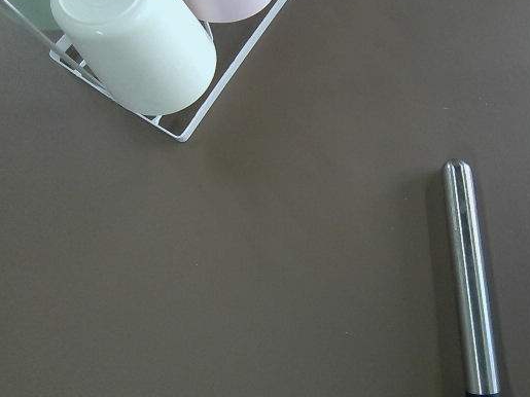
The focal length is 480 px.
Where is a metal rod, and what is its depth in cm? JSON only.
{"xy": [481, 366], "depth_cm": 34.8}
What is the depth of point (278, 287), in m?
0.370
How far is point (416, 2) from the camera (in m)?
0.426
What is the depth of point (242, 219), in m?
0.379
